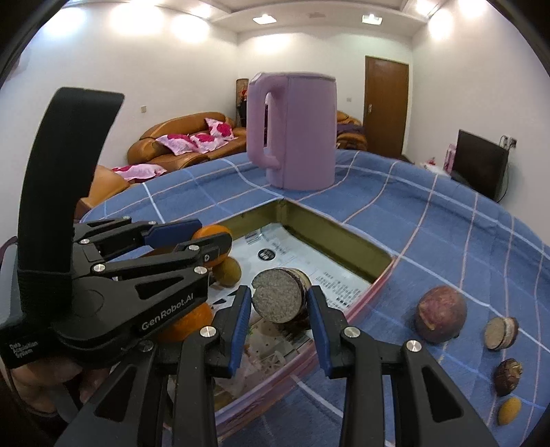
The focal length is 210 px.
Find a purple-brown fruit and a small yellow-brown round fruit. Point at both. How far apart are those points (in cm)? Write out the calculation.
Purple-brown fruit: pixel (440, 318), depth: about 11.4 cm
Small yellow-brown round fruit: pixel (228, 272), depth: about 18.2 cm
Difference in the image plane: about 16.8 cm
Depth difference = 18.2 - 11.4 = 6.8 cm
Straight-line distance = sqrt(difference in the image plane^2 + depth difference^2) = sqrt(16.8^2 + 6.8^2) = 18.1 cm
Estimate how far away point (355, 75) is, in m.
2.928
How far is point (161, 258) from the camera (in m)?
0.103
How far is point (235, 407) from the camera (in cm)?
7.6
